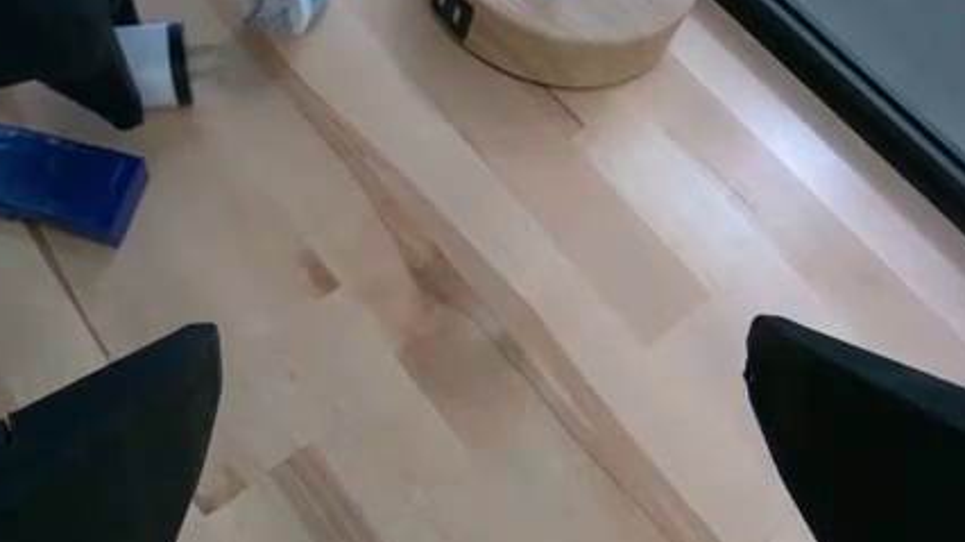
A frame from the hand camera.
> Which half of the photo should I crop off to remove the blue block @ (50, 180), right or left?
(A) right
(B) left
(B)
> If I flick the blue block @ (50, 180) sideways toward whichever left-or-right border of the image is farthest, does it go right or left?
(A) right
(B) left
(A)
